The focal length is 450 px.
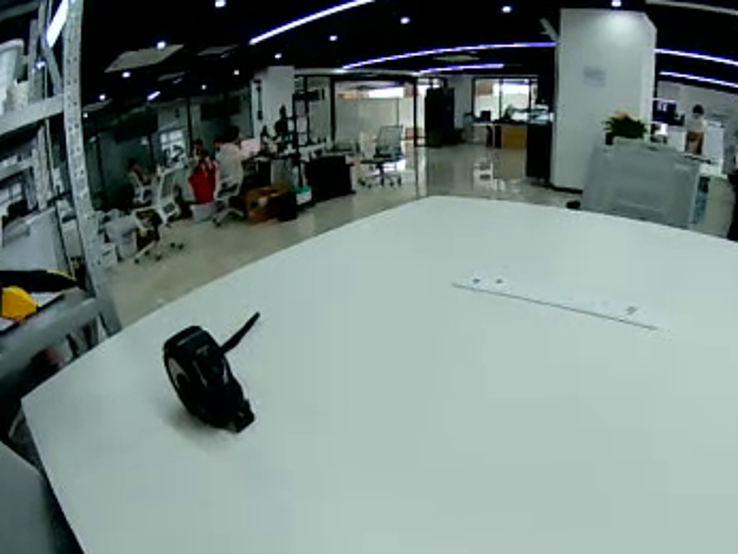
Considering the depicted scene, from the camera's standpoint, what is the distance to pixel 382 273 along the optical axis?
2.456 feet

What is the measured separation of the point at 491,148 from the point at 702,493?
18.782 feet

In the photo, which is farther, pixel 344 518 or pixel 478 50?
pixel 478 50

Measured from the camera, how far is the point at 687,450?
0.281 m

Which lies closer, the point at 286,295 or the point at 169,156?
the point at 286,295

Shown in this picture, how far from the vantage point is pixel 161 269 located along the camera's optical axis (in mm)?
3763

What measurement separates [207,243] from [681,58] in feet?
20.464

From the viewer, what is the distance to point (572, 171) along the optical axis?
456.6cm

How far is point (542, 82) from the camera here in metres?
5.119

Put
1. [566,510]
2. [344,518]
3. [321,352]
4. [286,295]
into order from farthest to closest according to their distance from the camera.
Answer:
[286,295], [321,352], [344,518], [566,510]

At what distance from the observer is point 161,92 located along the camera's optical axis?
5.723 m

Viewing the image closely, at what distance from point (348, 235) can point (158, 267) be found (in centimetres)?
342.0

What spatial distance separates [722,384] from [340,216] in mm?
4062

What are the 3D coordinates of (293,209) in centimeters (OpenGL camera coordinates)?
(-78.6, 69.5, -456.8)

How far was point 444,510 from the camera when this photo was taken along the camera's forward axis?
279 mm

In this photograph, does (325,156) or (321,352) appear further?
(325,156)

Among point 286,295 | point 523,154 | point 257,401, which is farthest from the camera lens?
point 523,154

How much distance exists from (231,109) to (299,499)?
22.139 ft

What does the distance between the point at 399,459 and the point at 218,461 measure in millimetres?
166

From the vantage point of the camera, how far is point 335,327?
0.579 metres

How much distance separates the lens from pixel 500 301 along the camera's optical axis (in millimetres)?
594

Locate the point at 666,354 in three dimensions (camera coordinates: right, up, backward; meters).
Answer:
(0.327, -0.077, -0.417)

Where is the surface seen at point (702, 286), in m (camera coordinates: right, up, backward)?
(0.529, 0.008, -0.587)
